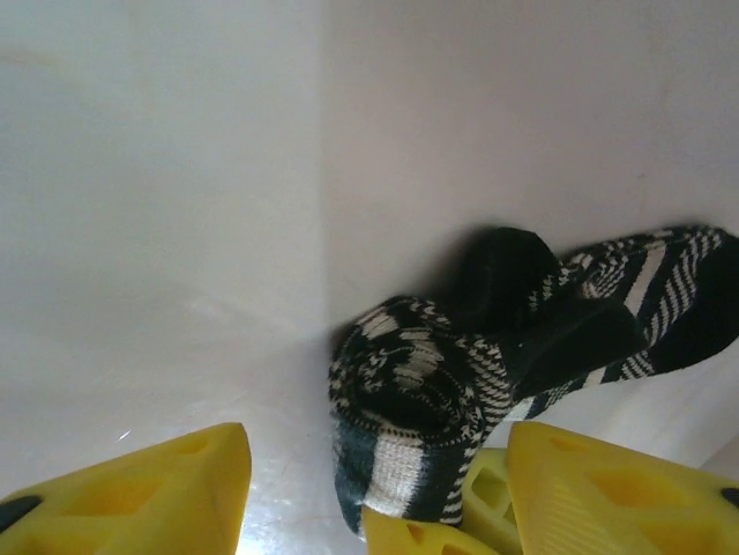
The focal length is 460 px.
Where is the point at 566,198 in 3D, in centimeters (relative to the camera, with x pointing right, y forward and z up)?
(6.3, 14.5, 2.5)

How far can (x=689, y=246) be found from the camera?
0.18 meters

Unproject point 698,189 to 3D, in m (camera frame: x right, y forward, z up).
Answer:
(0.131, 0.179, 0.035)

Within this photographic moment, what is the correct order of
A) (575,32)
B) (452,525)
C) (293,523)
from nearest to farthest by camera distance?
(575,32) < (452,525) < (293,523)

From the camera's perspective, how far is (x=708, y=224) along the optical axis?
0.20 m

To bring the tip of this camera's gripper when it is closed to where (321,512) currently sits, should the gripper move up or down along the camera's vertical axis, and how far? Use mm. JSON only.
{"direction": "down", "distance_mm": 62}

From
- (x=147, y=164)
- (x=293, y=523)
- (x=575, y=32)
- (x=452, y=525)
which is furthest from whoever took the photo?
(x=293, y=523)

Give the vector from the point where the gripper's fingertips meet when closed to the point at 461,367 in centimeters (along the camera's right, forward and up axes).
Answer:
(2.3, 2.8, 1.1)

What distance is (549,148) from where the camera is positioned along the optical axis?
0.13m

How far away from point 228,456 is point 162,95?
6.5cm

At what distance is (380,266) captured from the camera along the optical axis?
0.12 m

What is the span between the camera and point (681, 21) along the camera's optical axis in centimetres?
12.5

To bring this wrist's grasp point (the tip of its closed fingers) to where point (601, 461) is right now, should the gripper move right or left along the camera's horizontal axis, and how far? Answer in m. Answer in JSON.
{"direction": "right", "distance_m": 0.035}

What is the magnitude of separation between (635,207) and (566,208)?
38mm

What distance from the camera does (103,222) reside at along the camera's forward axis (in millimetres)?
86

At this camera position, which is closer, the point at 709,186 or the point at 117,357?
the point at 117,357

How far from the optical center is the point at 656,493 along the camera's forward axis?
6.8 centimetres

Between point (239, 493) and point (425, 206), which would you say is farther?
point (425, 206)

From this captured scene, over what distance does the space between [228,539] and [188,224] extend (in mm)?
61

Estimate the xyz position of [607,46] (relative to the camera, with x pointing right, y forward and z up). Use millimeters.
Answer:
(63, 118, 60)

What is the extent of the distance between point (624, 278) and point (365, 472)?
0.11 meters

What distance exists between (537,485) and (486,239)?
7.4cm

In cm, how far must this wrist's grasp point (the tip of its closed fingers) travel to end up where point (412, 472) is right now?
3.0

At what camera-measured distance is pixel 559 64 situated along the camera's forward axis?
0.375 ft

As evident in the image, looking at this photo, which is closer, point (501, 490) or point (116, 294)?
point (116, 294)

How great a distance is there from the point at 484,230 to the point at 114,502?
0.11 meters

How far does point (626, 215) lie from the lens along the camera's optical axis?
166 millimetres
